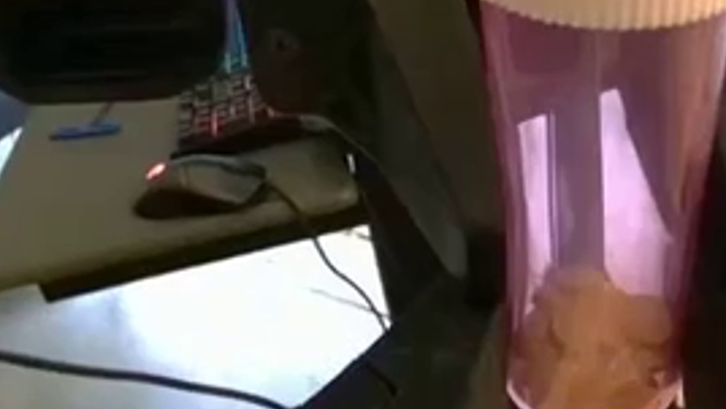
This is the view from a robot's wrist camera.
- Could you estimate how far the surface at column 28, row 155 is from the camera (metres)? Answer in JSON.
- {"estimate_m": 0.985}
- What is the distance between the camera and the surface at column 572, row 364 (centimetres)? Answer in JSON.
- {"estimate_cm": 9.7}
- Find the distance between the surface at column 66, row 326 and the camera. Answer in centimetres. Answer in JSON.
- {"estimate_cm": 219.7}
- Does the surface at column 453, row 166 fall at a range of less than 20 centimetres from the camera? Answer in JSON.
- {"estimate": true}
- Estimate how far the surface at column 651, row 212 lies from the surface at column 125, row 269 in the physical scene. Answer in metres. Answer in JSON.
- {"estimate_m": 0.761}
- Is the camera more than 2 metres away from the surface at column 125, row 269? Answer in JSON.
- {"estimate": false}
